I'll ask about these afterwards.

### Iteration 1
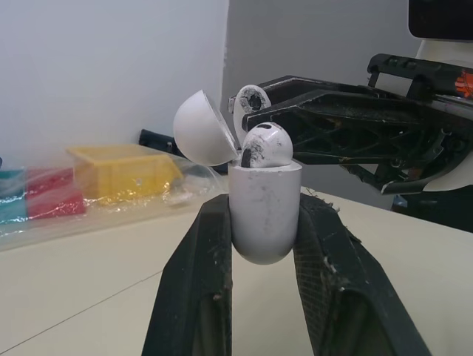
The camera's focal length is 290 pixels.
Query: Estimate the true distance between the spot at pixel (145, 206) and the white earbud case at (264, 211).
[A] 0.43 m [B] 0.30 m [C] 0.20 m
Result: A
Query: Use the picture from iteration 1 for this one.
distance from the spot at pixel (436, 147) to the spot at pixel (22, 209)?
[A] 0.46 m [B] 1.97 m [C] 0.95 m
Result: A

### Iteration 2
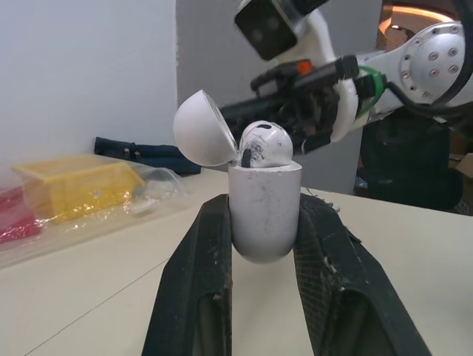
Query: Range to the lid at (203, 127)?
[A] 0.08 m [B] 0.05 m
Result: A
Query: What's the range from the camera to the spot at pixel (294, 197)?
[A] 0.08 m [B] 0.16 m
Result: A
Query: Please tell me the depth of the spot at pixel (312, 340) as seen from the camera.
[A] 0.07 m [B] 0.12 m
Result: A

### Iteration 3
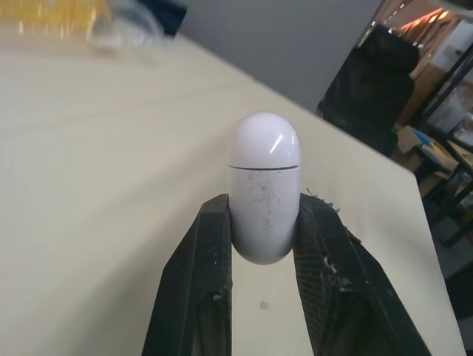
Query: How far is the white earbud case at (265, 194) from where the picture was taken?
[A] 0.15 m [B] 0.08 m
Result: B
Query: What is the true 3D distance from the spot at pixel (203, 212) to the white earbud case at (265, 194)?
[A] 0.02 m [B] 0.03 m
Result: A
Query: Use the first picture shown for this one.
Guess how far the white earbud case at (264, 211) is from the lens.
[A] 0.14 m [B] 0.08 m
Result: B
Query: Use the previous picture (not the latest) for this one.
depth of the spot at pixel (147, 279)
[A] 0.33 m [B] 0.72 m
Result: A
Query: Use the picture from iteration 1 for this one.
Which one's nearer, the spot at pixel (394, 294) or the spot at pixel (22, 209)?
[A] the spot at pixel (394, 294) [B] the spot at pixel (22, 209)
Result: A
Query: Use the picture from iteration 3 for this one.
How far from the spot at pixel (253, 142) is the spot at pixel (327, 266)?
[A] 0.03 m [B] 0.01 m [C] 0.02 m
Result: A
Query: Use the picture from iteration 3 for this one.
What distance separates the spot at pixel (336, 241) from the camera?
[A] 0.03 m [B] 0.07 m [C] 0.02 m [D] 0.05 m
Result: B
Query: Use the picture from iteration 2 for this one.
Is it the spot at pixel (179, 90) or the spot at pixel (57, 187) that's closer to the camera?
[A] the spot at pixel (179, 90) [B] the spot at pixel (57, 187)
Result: B
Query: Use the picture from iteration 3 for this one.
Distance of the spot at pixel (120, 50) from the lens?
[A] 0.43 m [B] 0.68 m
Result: A
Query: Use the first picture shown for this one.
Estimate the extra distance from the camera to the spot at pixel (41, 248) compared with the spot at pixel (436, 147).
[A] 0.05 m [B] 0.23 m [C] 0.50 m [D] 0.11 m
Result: B
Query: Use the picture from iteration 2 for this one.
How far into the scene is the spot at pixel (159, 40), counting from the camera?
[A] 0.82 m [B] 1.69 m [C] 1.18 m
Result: A
